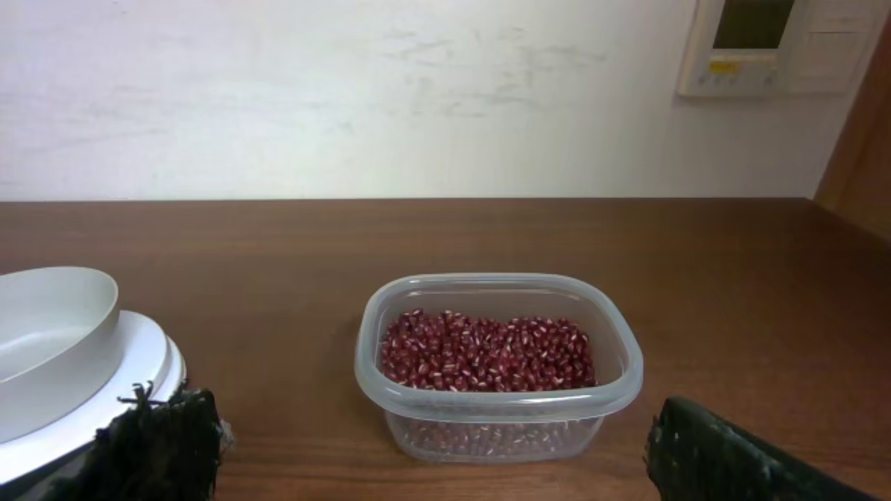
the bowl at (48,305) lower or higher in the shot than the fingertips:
higher
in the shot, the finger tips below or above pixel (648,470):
above
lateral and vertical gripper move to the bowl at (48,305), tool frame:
left: 0.266m; down: 0.088m
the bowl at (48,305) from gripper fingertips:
0.336m
